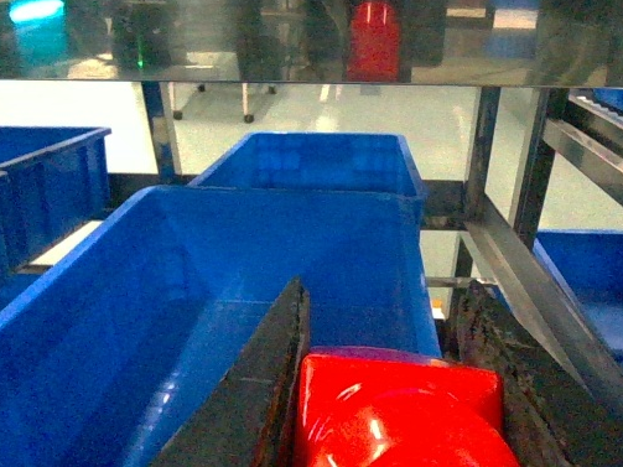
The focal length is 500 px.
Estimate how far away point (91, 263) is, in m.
0.474
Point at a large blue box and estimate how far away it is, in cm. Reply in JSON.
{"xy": [183, 295], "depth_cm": 66.0}
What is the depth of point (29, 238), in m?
0.832
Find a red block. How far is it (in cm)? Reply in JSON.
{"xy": [399, 411], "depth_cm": 6.7}
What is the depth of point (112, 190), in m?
1.113
